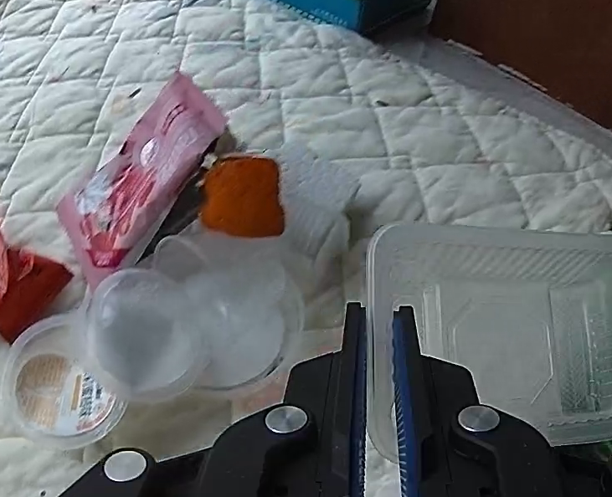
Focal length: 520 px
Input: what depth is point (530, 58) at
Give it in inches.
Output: About 18.1 inches
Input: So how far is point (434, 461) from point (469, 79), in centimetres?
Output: About 47.1 centimetres
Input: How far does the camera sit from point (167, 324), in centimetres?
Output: About 25.9 centimetres
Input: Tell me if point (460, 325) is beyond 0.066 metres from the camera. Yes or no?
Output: Yes
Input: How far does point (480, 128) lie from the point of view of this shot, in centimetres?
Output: About 41.2 centimetres
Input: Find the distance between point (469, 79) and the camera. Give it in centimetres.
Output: About 47.7 centimetres
